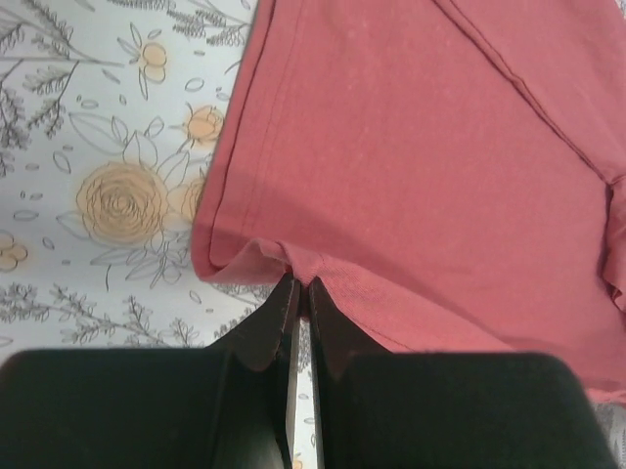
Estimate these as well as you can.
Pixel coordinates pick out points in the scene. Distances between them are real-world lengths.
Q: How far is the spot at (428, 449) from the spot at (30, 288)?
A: 19.4 cm
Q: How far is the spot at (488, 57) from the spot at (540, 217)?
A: 14.4 cm
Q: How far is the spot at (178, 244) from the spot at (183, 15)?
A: 11.1 cm
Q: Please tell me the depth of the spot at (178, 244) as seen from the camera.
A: 19.7 cm
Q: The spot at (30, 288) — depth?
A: 17.1 cm
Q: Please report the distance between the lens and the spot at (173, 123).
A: 18.7 cm
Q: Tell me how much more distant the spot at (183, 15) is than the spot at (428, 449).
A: 15.3 cm
